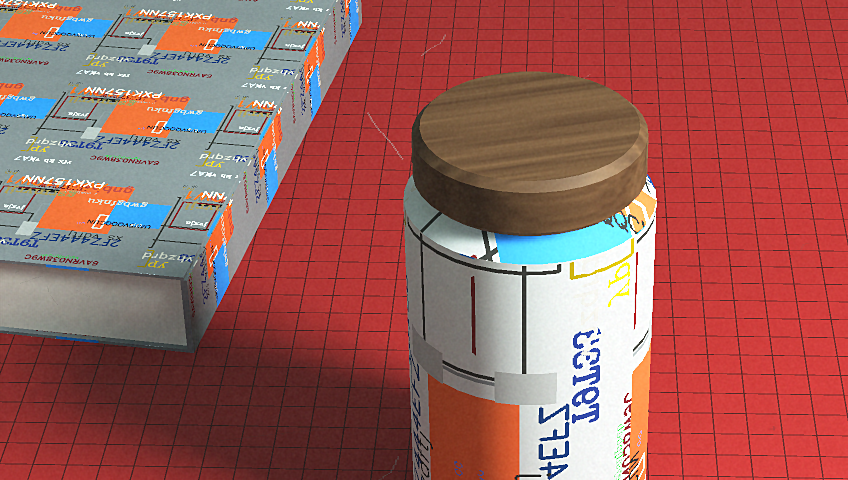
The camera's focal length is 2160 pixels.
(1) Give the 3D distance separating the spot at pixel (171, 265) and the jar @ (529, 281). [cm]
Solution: 16.3
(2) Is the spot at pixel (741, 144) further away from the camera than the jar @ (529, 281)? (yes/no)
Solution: yes
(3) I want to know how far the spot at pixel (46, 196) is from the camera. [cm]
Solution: 66.9
